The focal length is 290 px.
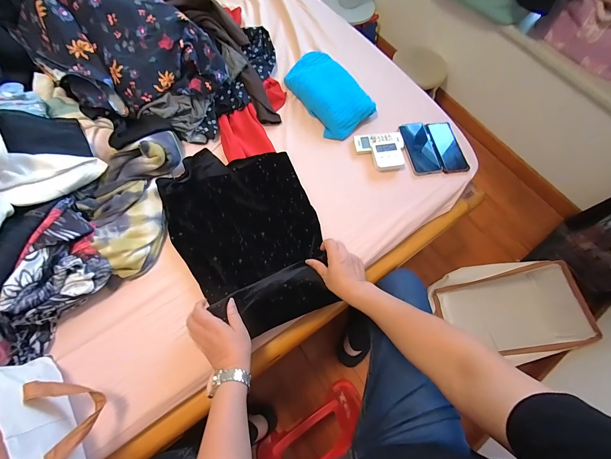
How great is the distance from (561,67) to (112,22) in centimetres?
143.6

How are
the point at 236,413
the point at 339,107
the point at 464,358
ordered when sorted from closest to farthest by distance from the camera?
the point at 464,358 < the point at 236,413 < the point at 339,107

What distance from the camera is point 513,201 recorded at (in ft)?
4.392

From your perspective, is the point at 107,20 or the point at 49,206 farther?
the point at 107,20

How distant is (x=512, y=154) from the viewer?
133.0cm

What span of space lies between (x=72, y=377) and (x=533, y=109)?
185.2 cm

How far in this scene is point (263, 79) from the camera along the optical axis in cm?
83.2

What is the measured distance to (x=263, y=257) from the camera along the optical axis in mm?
645

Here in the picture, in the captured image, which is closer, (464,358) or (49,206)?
(464,358)

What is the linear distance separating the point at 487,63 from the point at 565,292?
1.041 metres

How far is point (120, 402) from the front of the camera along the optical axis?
0.537 metres

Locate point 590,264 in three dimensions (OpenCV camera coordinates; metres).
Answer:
(1.042, 0.127, 1.036)

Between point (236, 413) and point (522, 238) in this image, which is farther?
point (522, 238)

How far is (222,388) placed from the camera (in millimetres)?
452

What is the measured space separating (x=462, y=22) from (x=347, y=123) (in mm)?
997

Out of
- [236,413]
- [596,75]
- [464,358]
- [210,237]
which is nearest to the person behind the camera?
[464,358]

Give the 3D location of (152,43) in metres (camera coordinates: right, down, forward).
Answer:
(-0.367, -0.447, 0.683)

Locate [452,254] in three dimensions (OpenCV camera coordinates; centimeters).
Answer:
(63.4, 10.6, 122.8)

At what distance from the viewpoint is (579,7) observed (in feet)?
3.081

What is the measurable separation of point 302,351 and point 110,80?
3.252 feet

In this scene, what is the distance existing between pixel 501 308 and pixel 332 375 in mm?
726

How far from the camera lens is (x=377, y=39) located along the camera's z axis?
1559 millimetres

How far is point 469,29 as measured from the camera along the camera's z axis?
125.2cm
